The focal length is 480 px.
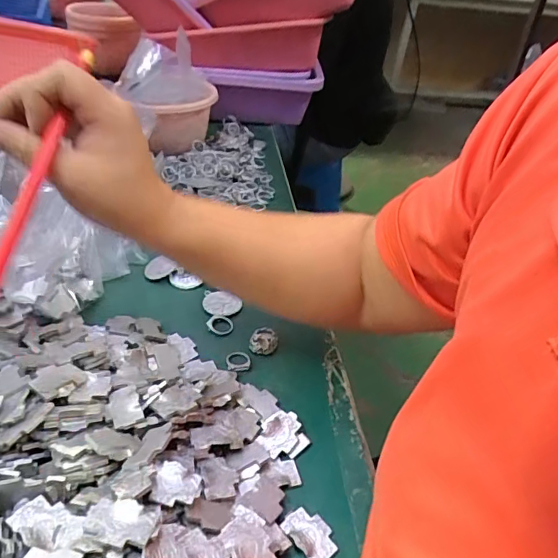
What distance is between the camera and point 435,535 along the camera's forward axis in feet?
0.690

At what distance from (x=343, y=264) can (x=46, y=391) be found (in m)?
0.225

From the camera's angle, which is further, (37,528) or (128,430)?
(128,430)

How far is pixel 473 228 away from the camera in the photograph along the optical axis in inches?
9.64

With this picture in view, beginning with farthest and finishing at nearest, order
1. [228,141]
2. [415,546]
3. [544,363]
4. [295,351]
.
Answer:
[228,141] > [295,351] > [415,546] > [544,363]

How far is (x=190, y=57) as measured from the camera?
0.657 metres

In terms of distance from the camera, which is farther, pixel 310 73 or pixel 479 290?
pixel 310 73

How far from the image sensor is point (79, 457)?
11.79 inches

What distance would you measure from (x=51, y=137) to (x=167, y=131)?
14.80 inches

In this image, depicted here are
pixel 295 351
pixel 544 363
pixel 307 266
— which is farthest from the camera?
pixel 295 351

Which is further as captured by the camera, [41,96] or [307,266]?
[307,266]

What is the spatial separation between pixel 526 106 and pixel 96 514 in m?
0.297

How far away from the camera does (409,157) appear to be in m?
2.271

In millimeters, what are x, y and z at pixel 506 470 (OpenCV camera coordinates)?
(90, 75, 191)

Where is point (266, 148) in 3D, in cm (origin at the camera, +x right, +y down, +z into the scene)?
(-1.9, -19.7, 73.3)

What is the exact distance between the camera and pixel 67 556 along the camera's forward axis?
23.8cm

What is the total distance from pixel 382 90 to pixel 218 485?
3.488 ft

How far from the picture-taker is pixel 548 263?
0.626ft

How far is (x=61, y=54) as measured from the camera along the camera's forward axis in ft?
1.713

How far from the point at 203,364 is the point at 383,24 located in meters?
0.934

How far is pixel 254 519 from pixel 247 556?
0.070ft

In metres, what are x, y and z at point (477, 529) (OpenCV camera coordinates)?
(0.079, 0.100, 0.193)

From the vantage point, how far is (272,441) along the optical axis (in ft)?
1.172
